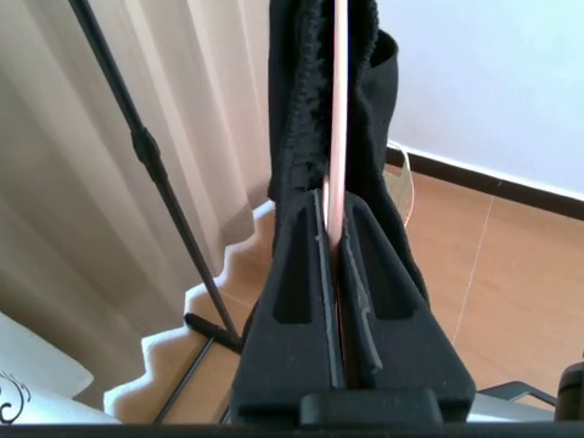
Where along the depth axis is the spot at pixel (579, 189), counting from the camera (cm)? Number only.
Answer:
133.1
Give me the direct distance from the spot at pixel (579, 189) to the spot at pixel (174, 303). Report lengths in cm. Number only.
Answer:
140.6
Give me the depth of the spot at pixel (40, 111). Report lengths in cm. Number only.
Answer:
63.0
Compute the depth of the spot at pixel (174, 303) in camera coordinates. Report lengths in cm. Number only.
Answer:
121.7
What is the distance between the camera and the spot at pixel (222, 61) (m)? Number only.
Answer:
0.990
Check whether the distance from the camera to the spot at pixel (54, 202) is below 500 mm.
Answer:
No
